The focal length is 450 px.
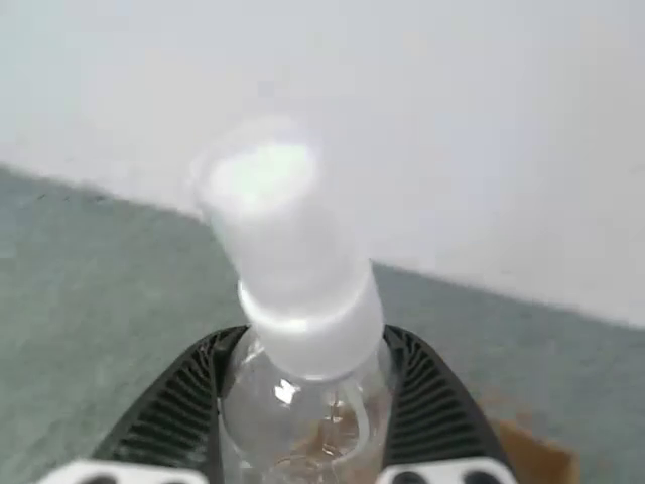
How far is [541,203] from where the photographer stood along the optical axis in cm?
39.9

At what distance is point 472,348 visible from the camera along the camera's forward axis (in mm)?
409

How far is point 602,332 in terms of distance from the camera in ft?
1.43

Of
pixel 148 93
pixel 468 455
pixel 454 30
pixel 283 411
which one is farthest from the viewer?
pixel 148 93

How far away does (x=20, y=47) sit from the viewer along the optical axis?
444 mm

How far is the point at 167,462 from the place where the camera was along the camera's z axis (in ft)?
0.27

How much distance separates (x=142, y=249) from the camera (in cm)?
44.5

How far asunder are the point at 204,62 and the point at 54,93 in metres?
0.18

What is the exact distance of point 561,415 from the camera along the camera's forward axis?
365mm

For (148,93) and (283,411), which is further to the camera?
(148,93)

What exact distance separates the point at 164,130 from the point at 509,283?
1.245ft

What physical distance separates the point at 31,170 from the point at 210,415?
57.1 centimetres

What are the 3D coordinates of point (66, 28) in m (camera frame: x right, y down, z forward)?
(-0.245, -0.198, 0.419)

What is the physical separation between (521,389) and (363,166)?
0.24 meters

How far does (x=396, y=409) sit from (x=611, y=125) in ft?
1.11

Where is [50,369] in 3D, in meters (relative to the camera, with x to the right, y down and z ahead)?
(-0.215, 0.097, 0.349)

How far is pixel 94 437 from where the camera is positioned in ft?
1.03

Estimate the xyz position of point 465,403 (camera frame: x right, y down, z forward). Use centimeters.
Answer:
(2.8, 3.4, 9.6)

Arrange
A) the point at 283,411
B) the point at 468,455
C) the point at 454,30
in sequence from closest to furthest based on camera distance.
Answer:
the point at 468,455 < the point at 283,411 < the point at 454,30

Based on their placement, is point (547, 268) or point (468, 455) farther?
point (547, 268)

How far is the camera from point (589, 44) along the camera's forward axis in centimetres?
31.1

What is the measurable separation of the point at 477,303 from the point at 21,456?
15.38 inches

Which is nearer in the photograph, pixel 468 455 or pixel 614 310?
pixel 468 455
